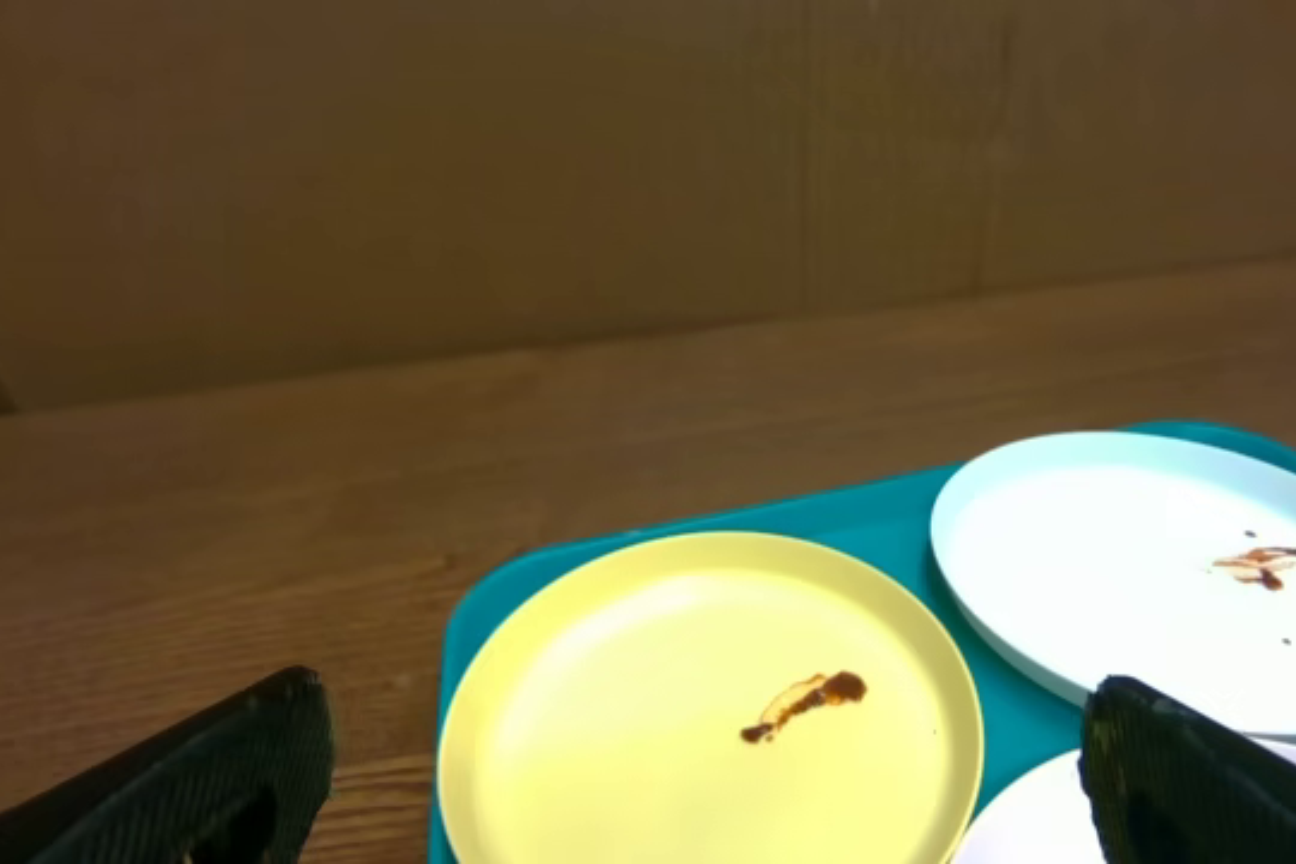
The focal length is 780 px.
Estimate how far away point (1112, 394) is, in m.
0.482
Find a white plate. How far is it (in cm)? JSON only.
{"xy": [1086, 519], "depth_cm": 37.2}
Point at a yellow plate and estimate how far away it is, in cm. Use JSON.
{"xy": [601, 769], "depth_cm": 27.3}
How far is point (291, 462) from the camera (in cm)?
49.5
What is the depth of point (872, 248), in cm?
60.7
